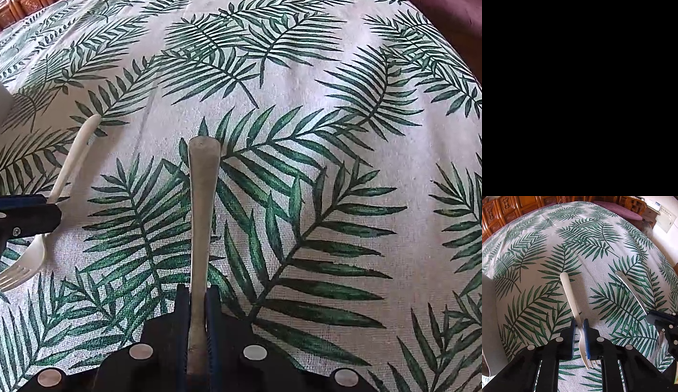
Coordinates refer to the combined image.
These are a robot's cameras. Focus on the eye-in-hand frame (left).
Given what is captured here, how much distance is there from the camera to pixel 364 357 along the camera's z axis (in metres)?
0.11

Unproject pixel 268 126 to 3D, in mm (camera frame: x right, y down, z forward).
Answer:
(17, -43, 180)

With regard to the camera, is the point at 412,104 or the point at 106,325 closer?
the point at 106,325

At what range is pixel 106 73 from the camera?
0.802ft

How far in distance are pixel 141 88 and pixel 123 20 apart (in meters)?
0.19

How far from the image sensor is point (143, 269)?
139 mm

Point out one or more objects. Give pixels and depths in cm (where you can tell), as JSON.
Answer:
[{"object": "white fork", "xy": [55, 197], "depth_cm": 16.9}, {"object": "metal fork", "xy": [201, 205]}]

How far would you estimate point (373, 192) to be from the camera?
14.8 cm

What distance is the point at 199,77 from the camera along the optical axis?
0.709ft

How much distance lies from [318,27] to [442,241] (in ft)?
0.72

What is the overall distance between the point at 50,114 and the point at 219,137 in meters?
0.17

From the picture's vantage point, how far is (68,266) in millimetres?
144

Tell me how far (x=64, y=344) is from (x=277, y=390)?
0.12m

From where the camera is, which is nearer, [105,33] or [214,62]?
[214,62]

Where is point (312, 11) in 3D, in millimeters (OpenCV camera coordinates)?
(84, -200, 267)

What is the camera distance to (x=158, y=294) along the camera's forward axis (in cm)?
13.2

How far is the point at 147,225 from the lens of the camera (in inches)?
5.99
